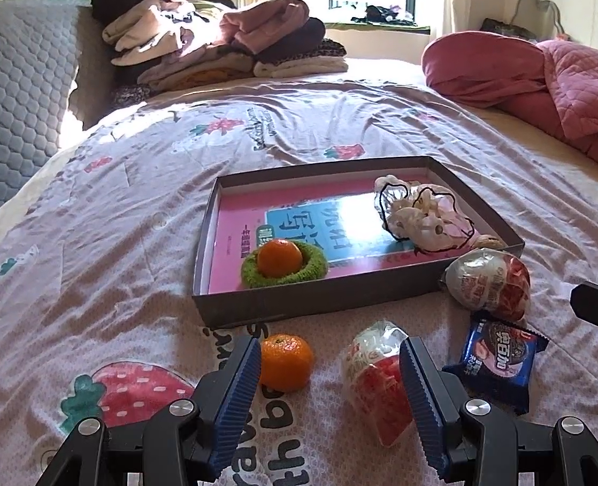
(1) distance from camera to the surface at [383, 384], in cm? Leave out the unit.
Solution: 16
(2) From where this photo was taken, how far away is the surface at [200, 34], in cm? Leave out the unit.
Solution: 115
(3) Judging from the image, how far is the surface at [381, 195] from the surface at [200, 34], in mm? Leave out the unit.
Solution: 1300
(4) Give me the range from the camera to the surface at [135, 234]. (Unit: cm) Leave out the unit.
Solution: 37
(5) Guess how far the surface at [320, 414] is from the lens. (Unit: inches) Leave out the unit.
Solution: 8
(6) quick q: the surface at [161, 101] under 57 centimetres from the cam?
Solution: No
